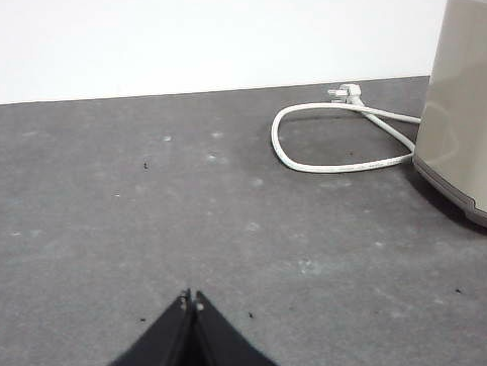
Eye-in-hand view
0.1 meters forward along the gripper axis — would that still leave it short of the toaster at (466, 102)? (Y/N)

Y.

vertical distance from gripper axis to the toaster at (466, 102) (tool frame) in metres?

0.027 meters up.

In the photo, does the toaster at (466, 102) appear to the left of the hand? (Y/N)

N.

